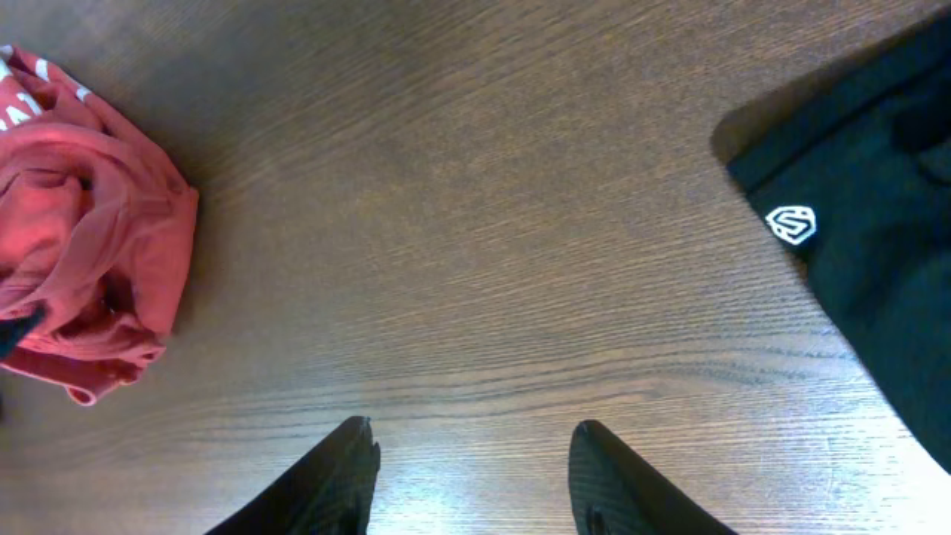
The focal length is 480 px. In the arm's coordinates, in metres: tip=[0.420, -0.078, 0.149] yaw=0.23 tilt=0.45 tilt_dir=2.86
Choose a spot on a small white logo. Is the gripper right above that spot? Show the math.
Small white logo: pixel (791, 220)
Spot straight below the gripper: (597, 275)
Gap right in the picture ≈ 0.075 m
Gap up in the picture ≈ 0.033 m
Picture right, in the arm's axes = (cos(yaw), sin(yaw)) = (cos(0.23), sin(0.23)) = (0.974, 0.228)
Picture up, in the arm's axes = (-sin(yaw), cos(yaw)) = (-0.228, 0.974)
Move = gap right * picture right + gap up * picture up = 0.075 * (0.974, 0.228) + 0.033 * (-0.228, 0.974) = (0.066, 0.049) m
Goal = tip + move = (0.420, -0.078) + (0.066, 0.049) = (0.486, -0.029) m
Length of the move = sqrt(0.066^2 + 0.049^2) = 0.082 m
Lined up (within 0.02 m)? 0.082 >= 0.02, so no
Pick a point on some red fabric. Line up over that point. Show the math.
Red fabric: pixel (97, 195)
Spot straight below the gripper: (597, 275)
Gap right in the picture ≈ -0.302 m
Gap up in the picture ≈ 0.035 m
Picture right, in the arm's axes = (cos(yaw), sin(yaw)) = (cos(0.23), sin(0.23)) = (0.974, 0.228)
Picture up, in the arm's axes = (-sin(yaw), cos(yaw)) = (-0.228, 0.974)
Move = gap right * picture right + gap up * picture up = -0.302 * (0.974, 0.228) + 0.035 * (-0.228, 0.974) = (-0.302, -0.035) m
Goal = tip + move = (0.420, -0.078) + (-0.302, -0.035) = (0.118, -0.113) m
Length of the move = sqrt((-0.302)^2 + (-0.035)^2) = 0.304 m
Lined up to begin with (within 0.02 m)? 0.304 >= 0.02, so no
